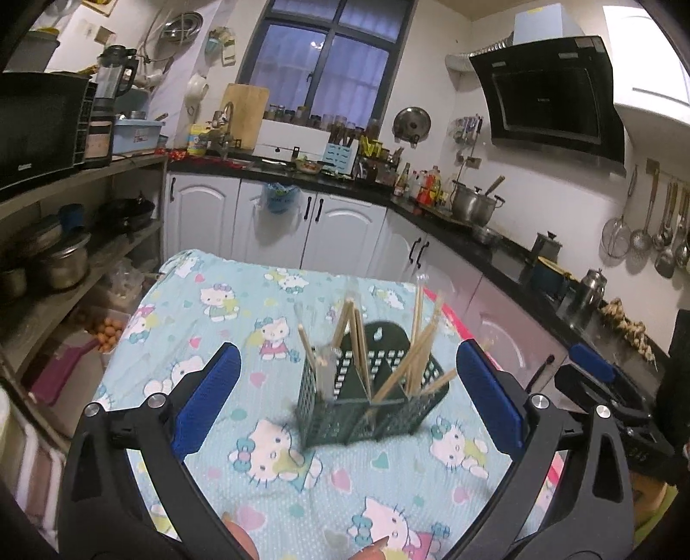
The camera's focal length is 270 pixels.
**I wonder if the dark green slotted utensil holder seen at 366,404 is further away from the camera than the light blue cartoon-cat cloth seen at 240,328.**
No.

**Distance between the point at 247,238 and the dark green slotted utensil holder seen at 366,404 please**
Close to 1.282 m.

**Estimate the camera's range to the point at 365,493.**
Somewhere near 0.240 m.

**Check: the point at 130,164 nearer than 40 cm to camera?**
No.

